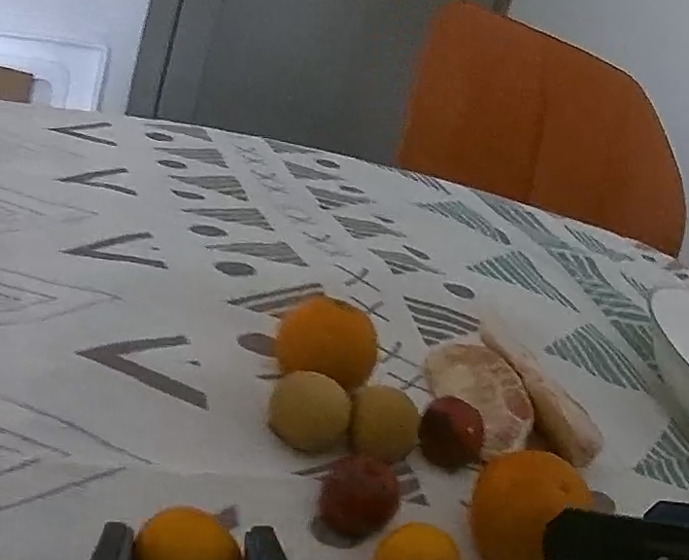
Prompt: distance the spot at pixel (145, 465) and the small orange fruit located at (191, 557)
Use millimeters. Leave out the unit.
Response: 80

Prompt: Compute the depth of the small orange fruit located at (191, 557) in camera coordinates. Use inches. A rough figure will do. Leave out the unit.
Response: 5

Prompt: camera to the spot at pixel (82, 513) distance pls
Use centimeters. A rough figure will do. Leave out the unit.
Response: 18

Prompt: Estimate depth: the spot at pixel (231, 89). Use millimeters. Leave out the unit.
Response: 1700

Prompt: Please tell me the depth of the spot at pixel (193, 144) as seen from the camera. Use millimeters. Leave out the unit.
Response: 476

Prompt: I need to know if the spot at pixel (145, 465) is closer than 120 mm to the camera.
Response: Nope

